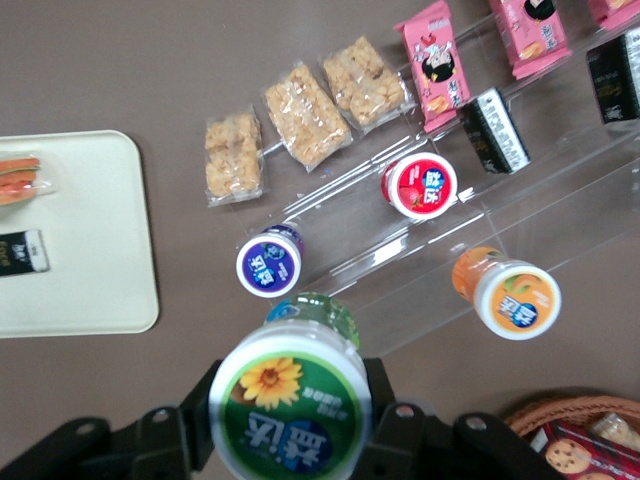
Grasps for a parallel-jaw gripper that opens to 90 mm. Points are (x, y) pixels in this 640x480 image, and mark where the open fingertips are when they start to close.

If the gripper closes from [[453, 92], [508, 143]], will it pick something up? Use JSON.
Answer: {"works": false, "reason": "finger_hits_object"}

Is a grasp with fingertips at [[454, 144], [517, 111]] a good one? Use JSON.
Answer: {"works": true}

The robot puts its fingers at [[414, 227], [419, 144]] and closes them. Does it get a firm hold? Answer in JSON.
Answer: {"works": true}

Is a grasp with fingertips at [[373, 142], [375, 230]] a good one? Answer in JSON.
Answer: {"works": false, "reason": "slips"}

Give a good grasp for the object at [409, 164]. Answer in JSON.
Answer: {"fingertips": [[412, 228], [421, 144]]}

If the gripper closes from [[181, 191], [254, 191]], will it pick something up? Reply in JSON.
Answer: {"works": false, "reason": "finger_hits_object"}

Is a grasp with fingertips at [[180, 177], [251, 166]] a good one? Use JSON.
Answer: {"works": false, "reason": "finger_hits_object"}

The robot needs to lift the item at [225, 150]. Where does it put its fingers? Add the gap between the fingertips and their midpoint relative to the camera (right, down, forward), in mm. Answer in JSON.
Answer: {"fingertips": [[200, 170], [272, 153]], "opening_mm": 89, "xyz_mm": [-106, -94, 461]}

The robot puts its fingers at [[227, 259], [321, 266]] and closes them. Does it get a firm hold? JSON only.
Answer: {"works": true}

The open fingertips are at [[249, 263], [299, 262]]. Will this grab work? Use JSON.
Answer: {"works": false, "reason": "too_narrow"}

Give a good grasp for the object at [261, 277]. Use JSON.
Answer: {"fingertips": [[242, 233], [306, 285]]}

